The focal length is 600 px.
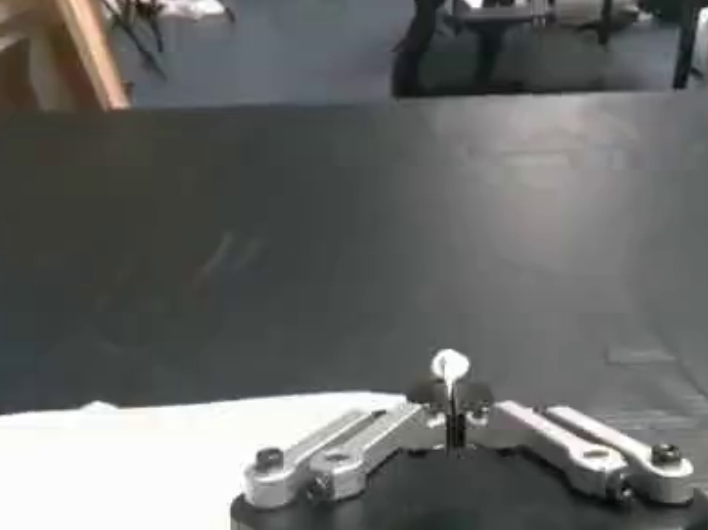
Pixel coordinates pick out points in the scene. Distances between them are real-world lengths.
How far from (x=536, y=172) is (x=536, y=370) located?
16.8cm

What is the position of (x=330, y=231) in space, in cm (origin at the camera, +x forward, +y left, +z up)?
(34.0, 1.2, 1.9)

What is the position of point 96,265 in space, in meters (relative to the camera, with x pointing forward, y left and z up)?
(0.341, 0.139, 0.000)

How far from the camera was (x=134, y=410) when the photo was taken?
24.8cm

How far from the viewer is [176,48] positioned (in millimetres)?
3751

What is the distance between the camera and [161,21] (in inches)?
170.96

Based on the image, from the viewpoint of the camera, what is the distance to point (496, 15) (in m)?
1.270

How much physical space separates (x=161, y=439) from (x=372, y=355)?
0.286 feet

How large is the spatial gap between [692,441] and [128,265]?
0.283m

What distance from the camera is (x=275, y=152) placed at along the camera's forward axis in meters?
0.432

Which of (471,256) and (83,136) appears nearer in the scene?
(471,256)

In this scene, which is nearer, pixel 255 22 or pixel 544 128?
pixel 544 128

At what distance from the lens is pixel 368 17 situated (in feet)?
13.171

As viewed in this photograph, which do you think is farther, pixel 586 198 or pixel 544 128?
pixel 544 128

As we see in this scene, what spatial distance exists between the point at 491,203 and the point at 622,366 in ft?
0.454

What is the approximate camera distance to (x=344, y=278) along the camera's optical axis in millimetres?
303

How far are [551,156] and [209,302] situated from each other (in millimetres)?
233

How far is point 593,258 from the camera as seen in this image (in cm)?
29.0

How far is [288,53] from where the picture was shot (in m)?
3.513

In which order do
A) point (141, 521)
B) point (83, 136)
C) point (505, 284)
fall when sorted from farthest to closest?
point (83, 136)
point (505, 284)
point (141, 521)

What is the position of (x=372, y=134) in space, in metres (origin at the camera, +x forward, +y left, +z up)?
(0.438, -0.014, 0.096)

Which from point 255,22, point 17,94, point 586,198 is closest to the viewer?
point 586,198

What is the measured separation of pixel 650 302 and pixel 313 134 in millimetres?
279
